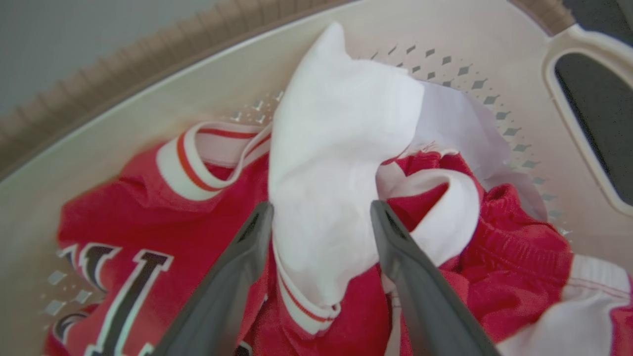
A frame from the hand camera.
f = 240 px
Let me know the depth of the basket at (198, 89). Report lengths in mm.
roughly 113 mm
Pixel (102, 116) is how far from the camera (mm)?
roughly 93 mm
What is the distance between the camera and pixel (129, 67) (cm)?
roughly 9.1 cm
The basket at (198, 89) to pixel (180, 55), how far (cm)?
roughly 1.8 cm
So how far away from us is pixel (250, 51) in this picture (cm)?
roughly 11.0 cm
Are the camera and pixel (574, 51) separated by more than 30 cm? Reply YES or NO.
NO
